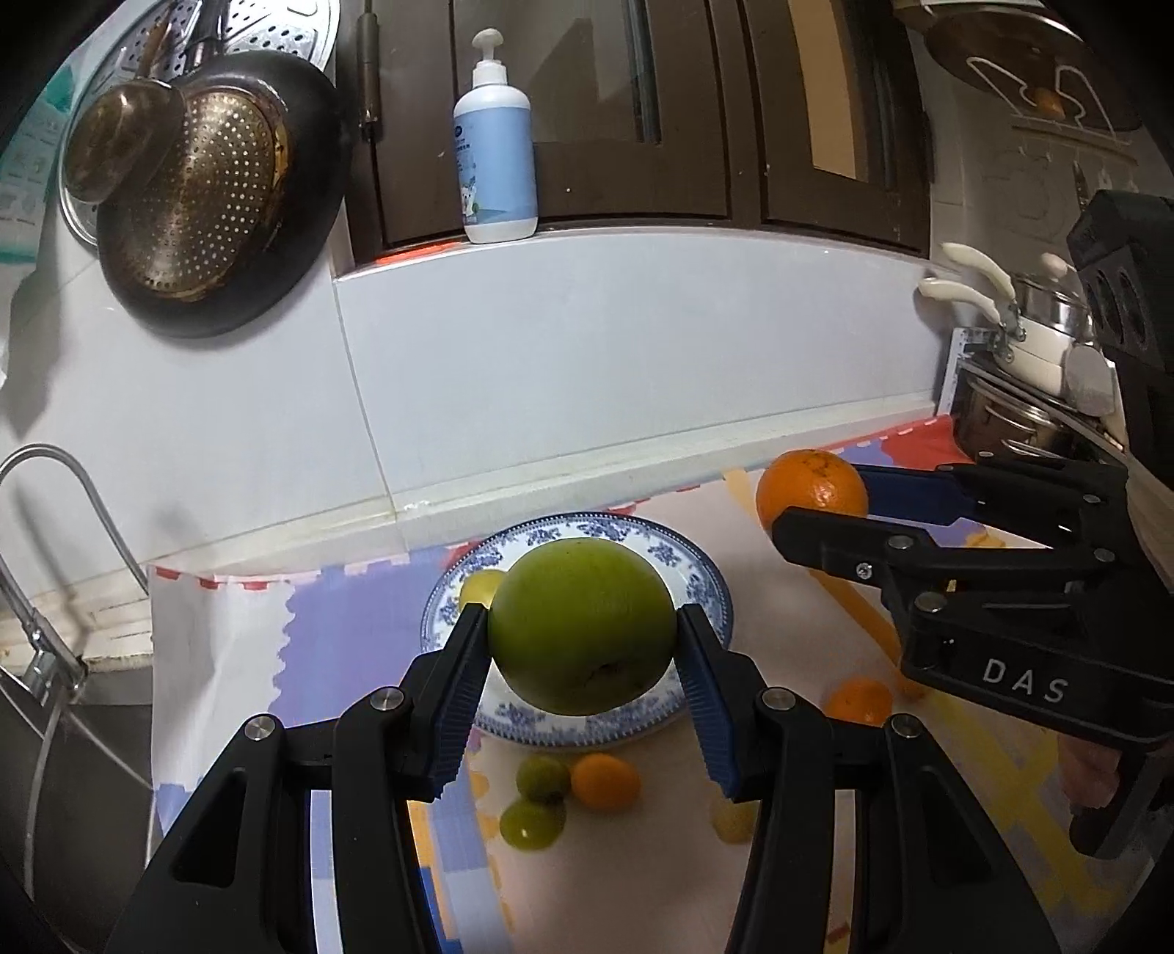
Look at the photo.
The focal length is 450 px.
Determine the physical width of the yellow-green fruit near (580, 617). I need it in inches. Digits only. 1.8
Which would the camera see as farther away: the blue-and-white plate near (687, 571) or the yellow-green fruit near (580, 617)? blue-and-white plate
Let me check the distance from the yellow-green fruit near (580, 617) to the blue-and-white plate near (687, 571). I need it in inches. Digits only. 9.8
